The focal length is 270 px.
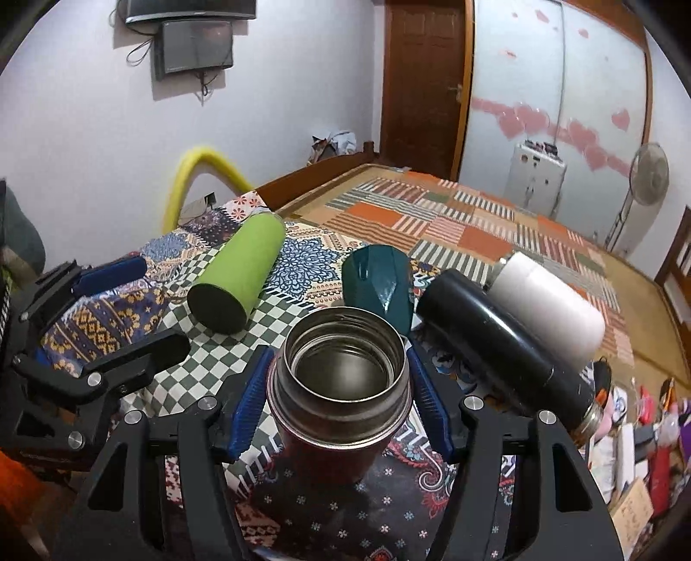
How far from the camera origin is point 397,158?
8.532 feet

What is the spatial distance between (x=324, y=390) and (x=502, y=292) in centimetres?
20.1

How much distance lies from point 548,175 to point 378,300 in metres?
1.679

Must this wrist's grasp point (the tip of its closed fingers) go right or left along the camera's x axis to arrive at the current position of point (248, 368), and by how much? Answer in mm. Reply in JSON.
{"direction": "left", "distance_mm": 36}

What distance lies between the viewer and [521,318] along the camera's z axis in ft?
0.661

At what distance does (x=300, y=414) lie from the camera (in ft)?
0.271

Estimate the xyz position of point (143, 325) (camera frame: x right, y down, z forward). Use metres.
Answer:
(-0.224, 0.046, 0.246)

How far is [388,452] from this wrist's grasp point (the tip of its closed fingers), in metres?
0.099

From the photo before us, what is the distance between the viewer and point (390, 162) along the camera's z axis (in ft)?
8.786

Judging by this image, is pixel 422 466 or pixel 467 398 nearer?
pixel 467 398

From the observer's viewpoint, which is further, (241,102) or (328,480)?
(241,102)

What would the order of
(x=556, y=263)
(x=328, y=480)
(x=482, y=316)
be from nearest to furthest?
(x=328, y=480) < (x=482, y=316) < (x=556, y=263)

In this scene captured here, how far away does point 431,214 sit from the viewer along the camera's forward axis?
2.889 ft

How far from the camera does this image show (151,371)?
8.6 cm

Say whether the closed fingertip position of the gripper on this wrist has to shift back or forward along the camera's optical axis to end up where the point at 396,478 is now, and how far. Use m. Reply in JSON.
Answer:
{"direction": "forward", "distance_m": 0.019}

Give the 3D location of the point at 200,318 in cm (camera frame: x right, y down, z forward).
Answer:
(-13.8, 3.2, 24.2)

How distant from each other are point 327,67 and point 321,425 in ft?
7.347

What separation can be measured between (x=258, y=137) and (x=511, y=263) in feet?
5.098

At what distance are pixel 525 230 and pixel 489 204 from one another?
0.219 meters

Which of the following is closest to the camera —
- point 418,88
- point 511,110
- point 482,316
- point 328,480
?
point 328,480

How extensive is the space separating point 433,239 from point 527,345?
2.070ft

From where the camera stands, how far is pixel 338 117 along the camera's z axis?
1.949 meters

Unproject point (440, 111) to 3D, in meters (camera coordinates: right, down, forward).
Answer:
(0.991, -1.680, 2.029)

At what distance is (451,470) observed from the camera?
0.149 m

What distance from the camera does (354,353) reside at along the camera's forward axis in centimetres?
10.8

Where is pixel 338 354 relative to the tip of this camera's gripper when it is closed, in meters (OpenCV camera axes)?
(-0.001, -0.008, -0.020)

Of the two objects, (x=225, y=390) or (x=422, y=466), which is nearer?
(x=225, y=390)
